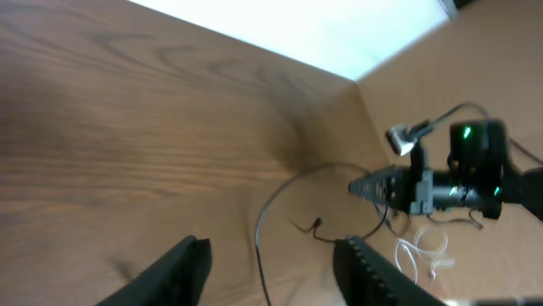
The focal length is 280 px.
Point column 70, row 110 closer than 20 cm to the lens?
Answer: no
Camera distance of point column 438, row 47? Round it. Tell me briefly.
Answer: Estimated at 88 cm.
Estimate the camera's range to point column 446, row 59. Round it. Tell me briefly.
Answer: 86 cm or so.
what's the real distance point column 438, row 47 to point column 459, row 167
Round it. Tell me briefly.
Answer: Roughly 66 cm.
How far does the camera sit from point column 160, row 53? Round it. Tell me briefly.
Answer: Estimated at 47 cm.
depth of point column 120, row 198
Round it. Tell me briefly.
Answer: Roughly 34 cm.
